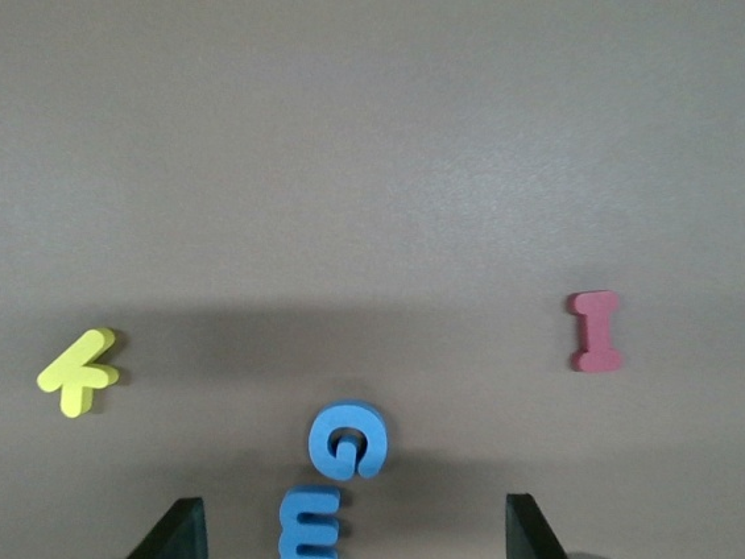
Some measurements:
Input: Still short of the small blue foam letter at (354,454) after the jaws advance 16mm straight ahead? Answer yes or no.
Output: Yes.
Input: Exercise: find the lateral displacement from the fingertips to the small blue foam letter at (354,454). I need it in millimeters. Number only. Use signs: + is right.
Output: -3
